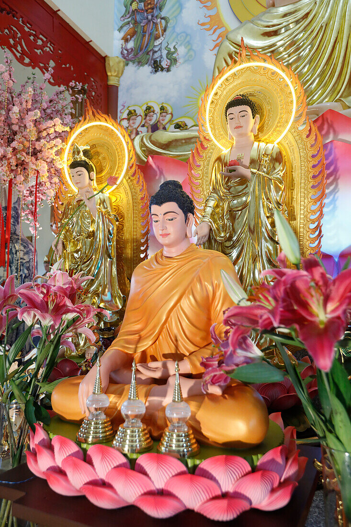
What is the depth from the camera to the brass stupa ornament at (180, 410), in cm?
106.4
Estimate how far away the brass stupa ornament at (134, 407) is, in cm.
110.4
